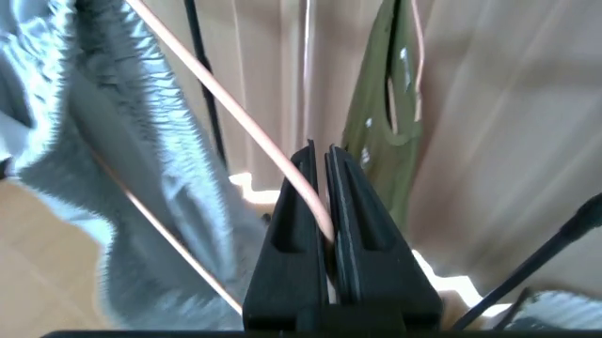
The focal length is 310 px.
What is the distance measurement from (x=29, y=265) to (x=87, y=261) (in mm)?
237

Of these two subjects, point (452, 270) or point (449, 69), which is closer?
point (449, 69)

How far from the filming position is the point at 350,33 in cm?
71.2

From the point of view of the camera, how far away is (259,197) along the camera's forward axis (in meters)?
1.338

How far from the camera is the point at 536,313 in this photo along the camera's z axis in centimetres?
78.7

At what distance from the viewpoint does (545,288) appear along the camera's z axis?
0.780 meters

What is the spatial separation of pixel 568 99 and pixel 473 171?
10.72 inches

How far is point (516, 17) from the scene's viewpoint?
556 millimetres

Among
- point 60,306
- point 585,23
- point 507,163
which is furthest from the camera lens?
point 60,306

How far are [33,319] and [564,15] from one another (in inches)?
68.63

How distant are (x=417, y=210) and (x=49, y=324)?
1.367 meters

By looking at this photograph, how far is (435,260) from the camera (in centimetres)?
117.4

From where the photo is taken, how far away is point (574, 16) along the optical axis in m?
0.524

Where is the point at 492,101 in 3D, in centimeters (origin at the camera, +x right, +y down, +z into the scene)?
(42.8, -15.5, 68.2)

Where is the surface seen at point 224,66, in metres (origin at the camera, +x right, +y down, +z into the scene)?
(-0.236, -0.324, 0.944)

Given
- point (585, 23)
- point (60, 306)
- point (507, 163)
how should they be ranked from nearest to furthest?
point (585, 23) → point (507, 163) → point (60, 306)

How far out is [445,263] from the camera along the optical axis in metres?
1.155

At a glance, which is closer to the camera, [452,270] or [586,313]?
[586,313]

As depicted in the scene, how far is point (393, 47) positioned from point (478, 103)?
37.9 cm

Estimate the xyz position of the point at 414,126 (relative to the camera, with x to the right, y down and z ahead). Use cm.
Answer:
(11.7, -4.6, 31.5)

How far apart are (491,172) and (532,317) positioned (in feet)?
1.318

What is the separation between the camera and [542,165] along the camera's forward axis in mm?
739

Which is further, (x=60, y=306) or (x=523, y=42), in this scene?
(x=60, y=306)
